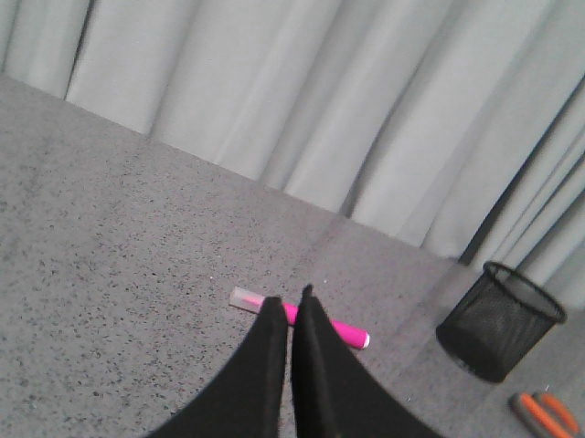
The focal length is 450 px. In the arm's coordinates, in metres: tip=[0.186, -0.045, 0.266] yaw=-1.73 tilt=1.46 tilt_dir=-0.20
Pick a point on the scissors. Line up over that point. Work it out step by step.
Scissors: pixel (541, 411)
Going straight down, the gripper lands: below the picture
Error right in the picture ≈ 0.332 m
Error up in the picture ≈ 0.198 m
Picture right, in the arm's axes = (cos(yaw), sin(yaw)) = (cos(-1.73), sin(-1.73)) = (-0.159, -0.987)
Picture up, in the arm's axes = (-sin(yaw), cos(yaw)) = (0.987, -0.159)
Move = error right × picture right + error up × picture up = 0.332 × (-0.159, -0.987) + 0.198 × (0.987, -0.159) = (0.143, -0.359) m
Target = tip + move = (0.186, -0.045) + (0.143, -0.359) = (0.329, -0.404) m
Distance to move = √(0.143² + (-0.359)²) = 0.386 m
Lined up already (within 0.02 m)? 0.386 ≥ 0.02, so no
